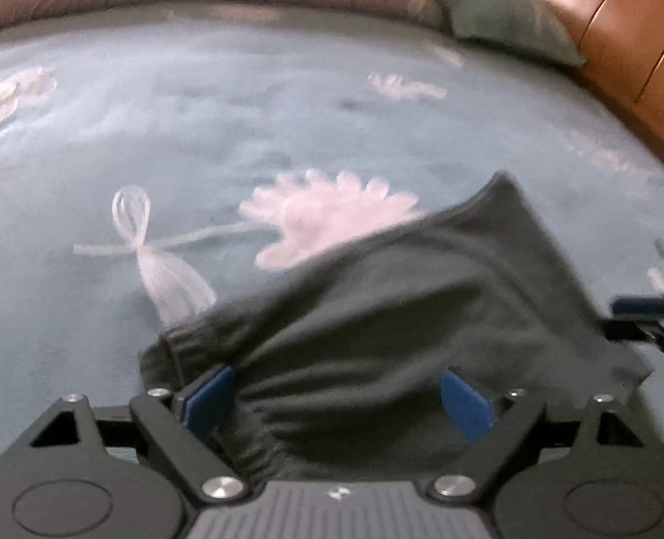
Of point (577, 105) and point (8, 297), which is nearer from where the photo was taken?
point (8, 297)

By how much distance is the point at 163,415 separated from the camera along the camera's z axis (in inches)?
3.29

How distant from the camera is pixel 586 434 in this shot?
71 mm

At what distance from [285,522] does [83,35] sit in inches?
29.10

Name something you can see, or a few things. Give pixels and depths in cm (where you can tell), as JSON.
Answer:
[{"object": "dark green fleece garment", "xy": [396, 319], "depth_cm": 18.3}, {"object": "wooden headboard", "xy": [661, 54]}, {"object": "green pillow", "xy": [502, 22], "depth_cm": 76.2}, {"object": "blue flowered bedspread", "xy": [131, 160], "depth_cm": 28.2}]

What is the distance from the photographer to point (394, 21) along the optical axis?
31.10 inches

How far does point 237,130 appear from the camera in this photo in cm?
34.0

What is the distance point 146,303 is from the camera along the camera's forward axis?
203 millimetres

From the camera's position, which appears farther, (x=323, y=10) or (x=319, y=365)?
(x=323, y=10)

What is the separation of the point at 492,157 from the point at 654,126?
0.689 m

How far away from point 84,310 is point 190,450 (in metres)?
0.163

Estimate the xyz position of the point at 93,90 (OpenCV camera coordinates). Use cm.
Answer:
(-26.9, -20.4, 35.4)

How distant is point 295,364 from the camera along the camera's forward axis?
16.1cm

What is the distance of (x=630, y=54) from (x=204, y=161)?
3.524ft

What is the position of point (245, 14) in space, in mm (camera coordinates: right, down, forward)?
(-167, -489, 629)

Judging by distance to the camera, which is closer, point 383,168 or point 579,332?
point 579,332

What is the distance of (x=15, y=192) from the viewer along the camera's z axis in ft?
0.766

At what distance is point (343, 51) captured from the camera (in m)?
0.557
